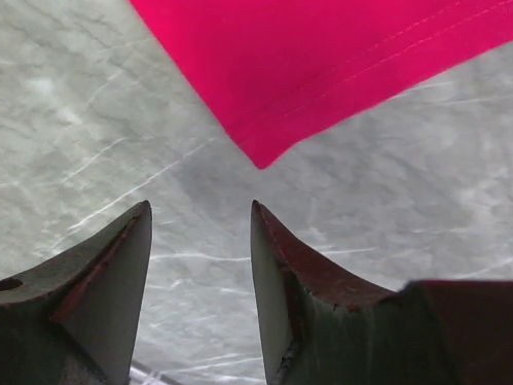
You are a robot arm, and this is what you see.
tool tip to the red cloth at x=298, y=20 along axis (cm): 3
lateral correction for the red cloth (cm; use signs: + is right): +3
